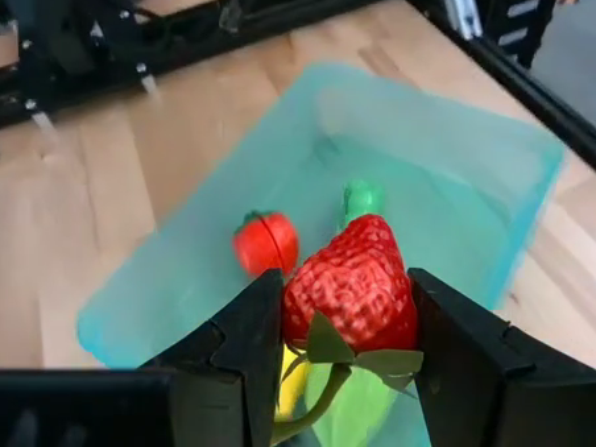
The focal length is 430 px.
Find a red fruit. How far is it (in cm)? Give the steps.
Position in the image: (351, 284)
Endpoints: (285, 289), (408, 280)
Size in pixels = sqrt((408 - 285)**2 + (289 - 280)**2) = 123 px
True size ~ 2.7 cm
Depth = focal length * true size / size in pixels = 430 * 2.7 / 123 = 9.4 cm
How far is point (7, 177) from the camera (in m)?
0.38
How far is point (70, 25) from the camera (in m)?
0.36
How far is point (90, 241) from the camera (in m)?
0.33
